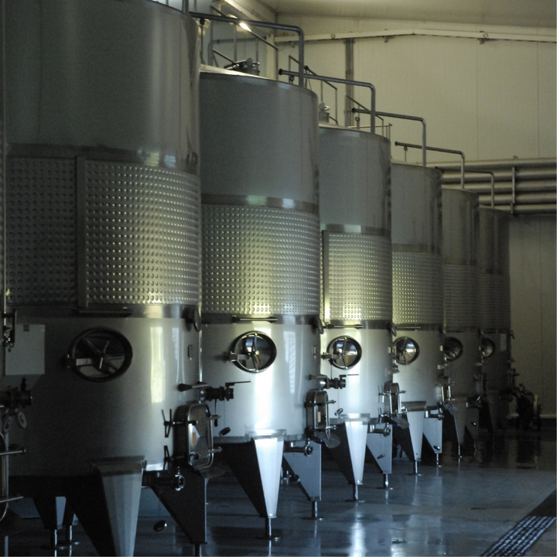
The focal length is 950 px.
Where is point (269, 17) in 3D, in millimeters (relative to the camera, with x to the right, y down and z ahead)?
(-166, -4874, 17750)

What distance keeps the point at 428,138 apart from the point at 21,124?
44.6ft

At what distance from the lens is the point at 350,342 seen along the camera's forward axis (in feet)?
31.9

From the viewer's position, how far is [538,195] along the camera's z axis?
57.7ft

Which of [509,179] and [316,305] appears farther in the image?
[509,179]

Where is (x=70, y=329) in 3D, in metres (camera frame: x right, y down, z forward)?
(-1.24, 0.30, 5.70)

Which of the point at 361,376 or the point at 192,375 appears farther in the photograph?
the point at 361,376

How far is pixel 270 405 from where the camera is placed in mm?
7668

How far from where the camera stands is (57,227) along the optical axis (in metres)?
5.70

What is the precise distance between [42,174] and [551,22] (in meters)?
13.9

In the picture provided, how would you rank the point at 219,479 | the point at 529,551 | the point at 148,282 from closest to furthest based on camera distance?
the point at 148,282
the point at 529,551
the point at 219,479

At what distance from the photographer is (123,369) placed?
19.0 feet

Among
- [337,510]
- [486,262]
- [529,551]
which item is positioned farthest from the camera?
[486,262]

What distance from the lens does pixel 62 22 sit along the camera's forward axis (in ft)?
18.8

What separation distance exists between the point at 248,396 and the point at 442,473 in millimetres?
4633

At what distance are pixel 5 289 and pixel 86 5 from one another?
1.83m

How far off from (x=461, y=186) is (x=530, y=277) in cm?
338

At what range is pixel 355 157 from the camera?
981cm

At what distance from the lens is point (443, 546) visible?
7227 mm

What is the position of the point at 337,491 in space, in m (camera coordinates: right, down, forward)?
(0.62, 2.22, 9.90)

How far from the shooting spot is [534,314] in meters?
18.0

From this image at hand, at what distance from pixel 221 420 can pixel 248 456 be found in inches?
14.4

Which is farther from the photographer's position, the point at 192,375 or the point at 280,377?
the point at 280,377
